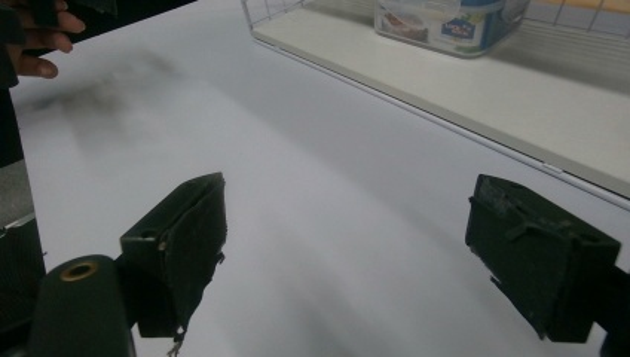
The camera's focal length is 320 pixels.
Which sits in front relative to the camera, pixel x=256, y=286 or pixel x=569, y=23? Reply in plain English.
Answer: It's pixel x=256, y=286.
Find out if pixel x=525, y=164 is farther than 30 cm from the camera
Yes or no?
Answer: No.
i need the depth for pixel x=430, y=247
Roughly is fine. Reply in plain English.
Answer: Roughly 17 cm.
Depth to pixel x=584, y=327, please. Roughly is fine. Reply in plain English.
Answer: 7 cm, roughly.
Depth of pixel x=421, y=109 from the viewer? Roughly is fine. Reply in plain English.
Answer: I'd estimate 24 cm.
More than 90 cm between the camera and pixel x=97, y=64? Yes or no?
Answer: No.
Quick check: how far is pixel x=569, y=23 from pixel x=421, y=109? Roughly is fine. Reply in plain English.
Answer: Roughly 18 cm.
